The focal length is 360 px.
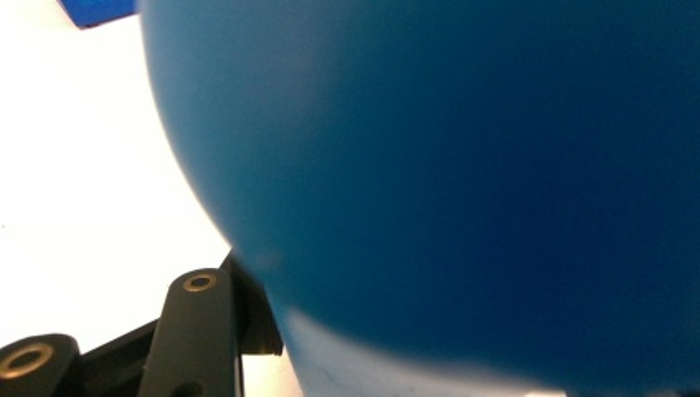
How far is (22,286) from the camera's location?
175mm

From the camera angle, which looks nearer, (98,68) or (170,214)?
(170,214)

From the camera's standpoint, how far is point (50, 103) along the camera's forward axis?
0.833 feet

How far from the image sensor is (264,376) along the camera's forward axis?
15.4 centimetres

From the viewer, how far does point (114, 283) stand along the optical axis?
0.18 m

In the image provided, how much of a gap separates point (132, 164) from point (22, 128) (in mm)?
90

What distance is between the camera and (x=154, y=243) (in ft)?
0.62

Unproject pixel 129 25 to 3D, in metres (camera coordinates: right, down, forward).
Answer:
(-0.196, -0.154, 0.318)

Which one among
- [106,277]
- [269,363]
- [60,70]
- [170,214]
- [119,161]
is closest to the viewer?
[269,363]

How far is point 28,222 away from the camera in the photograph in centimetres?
19.6

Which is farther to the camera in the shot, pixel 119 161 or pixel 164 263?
pixel 119 161

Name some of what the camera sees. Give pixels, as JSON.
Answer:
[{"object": "bottle", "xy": [463, 166]}]

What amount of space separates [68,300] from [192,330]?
156 mm

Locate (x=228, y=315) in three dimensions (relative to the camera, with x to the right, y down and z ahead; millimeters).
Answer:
(-22, 21, 66)

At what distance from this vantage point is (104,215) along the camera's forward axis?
20.0cm

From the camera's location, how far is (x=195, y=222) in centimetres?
19.9

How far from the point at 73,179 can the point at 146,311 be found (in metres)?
0.11

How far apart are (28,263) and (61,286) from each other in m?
0.03
